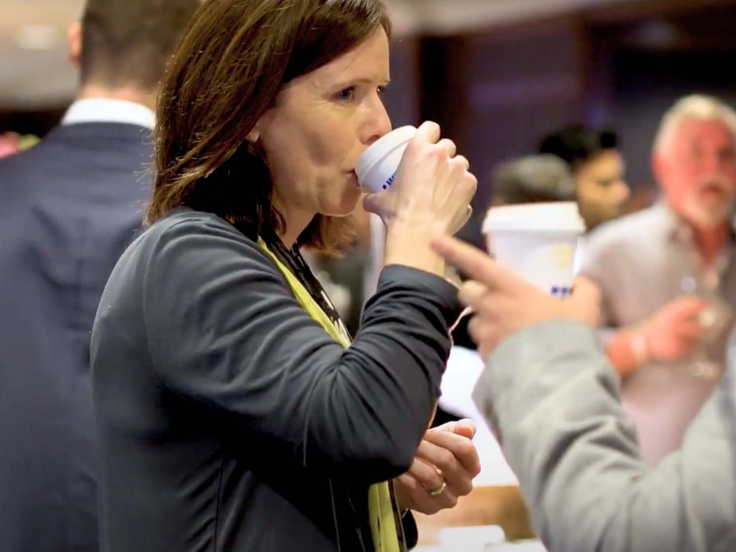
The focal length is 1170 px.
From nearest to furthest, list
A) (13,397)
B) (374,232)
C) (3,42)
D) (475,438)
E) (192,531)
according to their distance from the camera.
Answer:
(192,531)
(13,397)
(475,438)
(374,232)
(3,42)

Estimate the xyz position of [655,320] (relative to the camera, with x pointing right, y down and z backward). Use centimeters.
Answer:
(90, 14, -361)

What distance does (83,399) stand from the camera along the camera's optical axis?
6.15ft

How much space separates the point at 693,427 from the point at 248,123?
538 millimetres

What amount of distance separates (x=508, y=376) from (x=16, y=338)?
43.9 inches

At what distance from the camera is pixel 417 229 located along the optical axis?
1122 millimetres

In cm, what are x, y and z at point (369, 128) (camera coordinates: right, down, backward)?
(0, -16, -124)

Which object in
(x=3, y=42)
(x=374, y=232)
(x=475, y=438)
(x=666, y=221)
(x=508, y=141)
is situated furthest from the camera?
(x=3, y=42)

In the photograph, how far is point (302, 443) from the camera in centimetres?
103

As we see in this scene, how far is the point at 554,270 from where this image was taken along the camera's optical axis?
1065 millimetres

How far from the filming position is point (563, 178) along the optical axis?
11.8ft

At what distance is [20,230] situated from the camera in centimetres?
191

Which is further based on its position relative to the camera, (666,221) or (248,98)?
(666,221)

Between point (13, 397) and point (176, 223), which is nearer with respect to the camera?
point (176, 223)

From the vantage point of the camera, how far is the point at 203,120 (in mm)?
1201

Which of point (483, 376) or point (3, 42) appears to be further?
point (3, 42)

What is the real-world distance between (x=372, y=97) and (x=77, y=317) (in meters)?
0.83

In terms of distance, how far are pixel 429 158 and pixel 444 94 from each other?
24.4ft

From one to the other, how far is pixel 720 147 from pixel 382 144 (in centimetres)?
311

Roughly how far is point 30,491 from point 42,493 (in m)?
0.02

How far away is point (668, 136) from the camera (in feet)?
13.6

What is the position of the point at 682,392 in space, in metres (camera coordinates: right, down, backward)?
(1.04, 0.39, -3.83)

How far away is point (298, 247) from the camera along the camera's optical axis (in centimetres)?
145
